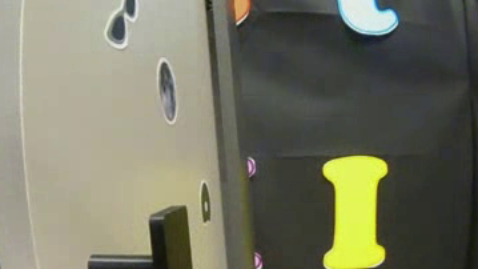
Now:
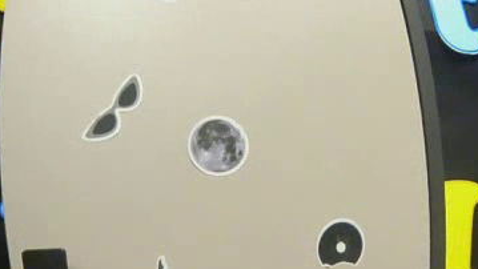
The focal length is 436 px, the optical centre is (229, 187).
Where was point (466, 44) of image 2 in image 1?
[371, 25]
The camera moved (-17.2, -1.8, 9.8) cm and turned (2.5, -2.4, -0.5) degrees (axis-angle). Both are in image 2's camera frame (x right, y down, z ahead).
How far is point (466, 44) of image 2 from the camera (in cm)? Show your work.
Match in image 1: (371, 25)
Lens distortion: too large to triangulate
Depth by eye ≈ 93.5 cm
